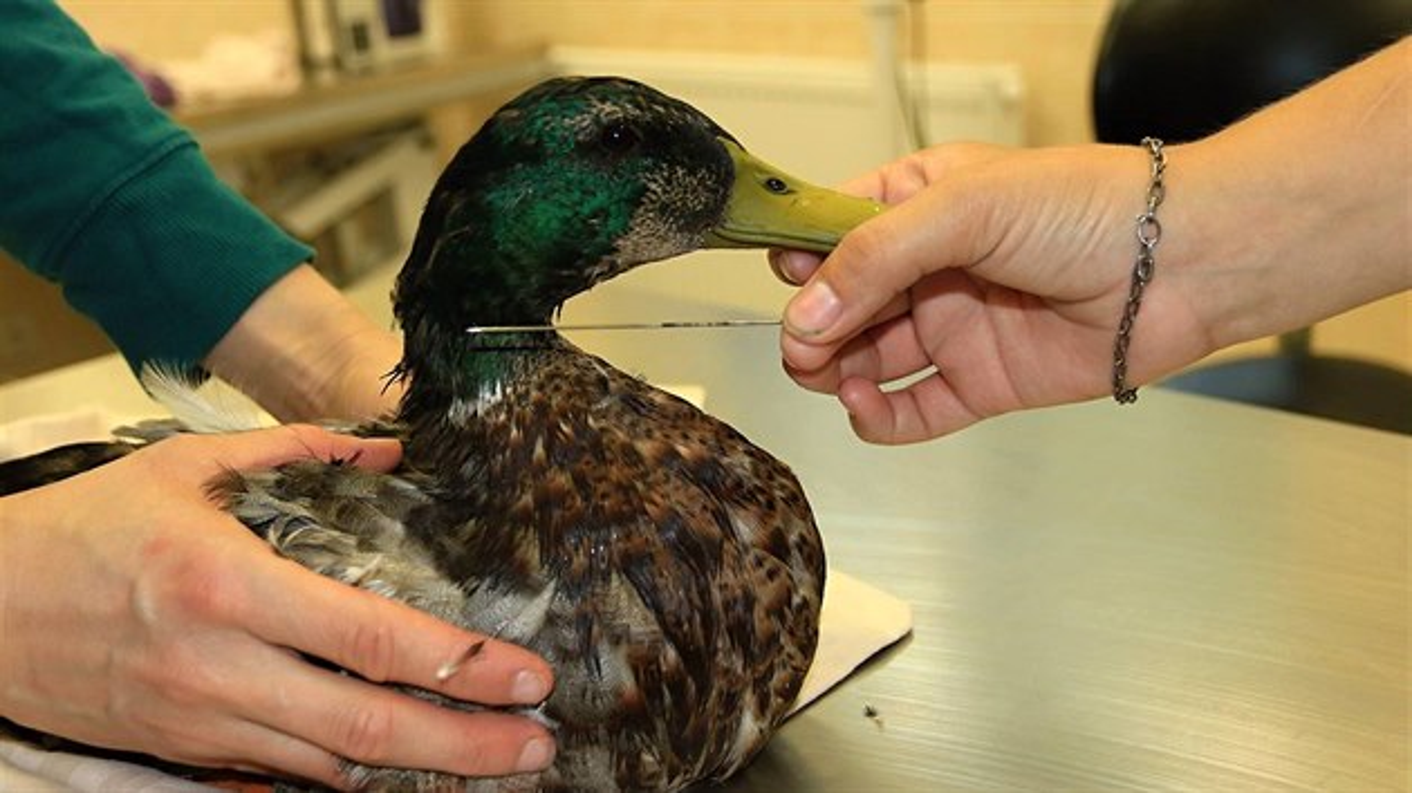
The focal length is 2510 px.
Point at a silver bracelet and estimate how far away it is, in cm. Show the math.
Pixel: (1139, 269)
Edge pixels: (1119, 404), (1159, 140)
Size in pixels = √((1159 - 1119)² + (404 - 140)²) = 267 px
Physical size ≈ 6.5 cm
Distance = focal length · physical size / size in pixels = 2510 · 6.5 / 267 = 61.1 cm
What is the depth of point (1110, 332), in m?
0.650
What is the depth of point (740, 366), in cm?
92.5
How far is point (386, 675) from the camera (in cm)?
56.7
